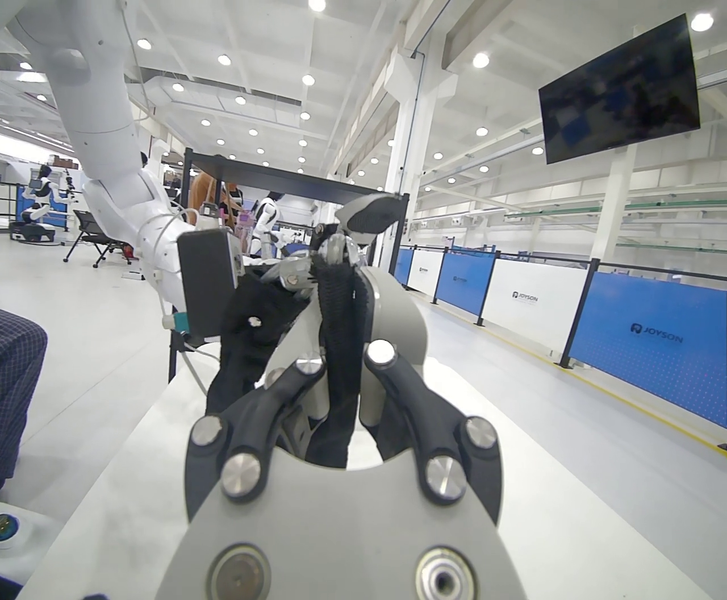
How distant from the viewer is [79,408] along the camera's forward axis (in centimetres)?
117.7

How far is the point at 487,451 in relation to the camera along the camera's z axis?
6.4 cm

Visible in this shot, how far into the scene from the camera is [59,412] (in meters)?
1.12

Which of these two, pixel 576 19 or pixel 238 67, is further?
pixel 238 67

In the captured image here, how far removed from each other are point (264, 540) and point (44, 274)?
4538 mm

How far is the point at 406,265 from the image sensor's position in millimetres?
5243

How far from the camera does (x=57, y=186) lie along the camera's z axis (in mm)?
4392

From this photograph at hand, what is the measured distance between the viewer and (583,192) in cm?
381.2

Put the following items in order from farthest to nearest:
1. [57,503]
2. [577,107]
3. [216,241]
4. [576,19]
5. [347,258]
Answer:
[577,107] → [576,19] → [57,503] → [216,241] → [347,258]

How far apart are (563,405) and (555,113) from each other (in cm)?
304.3

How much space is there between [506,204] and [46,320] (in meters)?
6.20

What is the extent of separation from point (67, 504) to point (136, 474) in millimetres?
932

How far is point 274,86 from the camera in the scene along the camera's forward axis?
4.33 meters

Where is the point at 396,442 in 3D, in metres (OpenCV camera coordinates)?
(0.014, 0.043, 0.077)

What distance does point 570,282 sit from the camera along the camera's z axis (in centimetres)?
277.6

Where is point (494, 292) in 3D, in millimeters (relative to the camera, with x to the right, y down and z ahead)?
(1959, -13, 3551)

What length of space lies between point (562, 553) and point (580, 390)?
110.43 inches

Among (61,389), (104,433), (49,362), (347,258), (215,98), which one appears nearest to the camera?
(347,258)

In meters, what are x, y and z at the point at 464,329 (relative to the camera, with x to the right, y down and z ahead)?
(1.575, 0.495, 3.629)

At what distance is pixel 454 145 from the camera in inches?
188.69

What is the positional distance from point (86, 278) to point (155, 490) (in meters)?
4.12

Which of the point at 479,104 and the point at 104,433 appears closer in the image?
the point at 104,433

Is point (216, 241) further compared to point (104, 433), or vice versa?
point (104, 433)
